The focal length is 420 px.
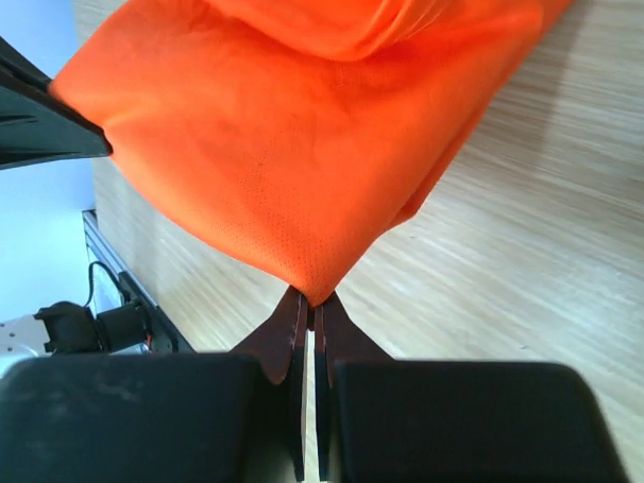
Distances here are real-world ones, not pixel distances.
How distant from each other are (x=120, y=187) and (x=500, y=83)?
57.5 cm

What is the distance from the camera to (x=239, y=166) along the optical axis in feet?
0.520

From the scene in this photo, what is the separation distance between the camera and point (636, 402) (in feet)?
0.564

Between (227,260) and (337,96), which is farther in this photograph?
(227,260)

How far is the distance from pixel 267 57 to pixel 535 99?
115 mm

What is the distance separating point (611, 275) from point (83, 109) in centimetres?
25.8

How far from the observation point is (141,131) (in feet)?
0.618

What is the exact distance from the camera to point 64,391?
3.3cm

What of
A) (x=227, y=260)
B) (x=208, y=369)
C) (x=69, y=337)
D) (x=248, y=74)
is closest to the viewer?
(x=208, y=369)

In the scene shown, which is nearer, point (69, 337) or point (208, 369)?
point (208, 369)

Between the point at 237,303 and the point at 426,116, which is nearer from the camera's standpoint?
the point at 426,116

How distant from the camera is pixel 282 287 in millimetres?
350

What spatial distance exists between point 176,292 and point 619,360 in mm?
474

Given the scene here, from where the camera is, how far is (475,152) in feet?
0.653

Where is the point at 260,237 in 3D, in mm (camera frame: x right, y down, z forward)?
(-21, -1, 140)

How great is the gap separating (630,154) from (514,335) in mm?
96

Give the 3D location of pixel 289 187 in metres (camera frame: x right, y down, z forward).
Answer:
(-0.011, -0.019, 0.147)

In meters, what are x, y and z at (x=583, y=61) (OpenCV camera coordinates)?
(0.101, -0.070, 0.159)

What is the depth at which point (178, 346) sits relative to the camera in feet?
1.853

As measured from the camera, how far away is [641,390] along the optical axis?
0.169 meters

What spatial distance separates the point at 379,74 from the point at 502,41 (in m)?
0.046

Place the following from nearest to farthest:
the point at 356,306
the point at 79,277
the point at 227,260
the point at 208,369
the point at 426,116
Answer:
the point at 208,369 < the point at 426,116 < the point at 356,306 < the point at 227,260 < the point at 79,277

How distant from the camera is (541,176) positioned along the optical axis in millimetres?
180
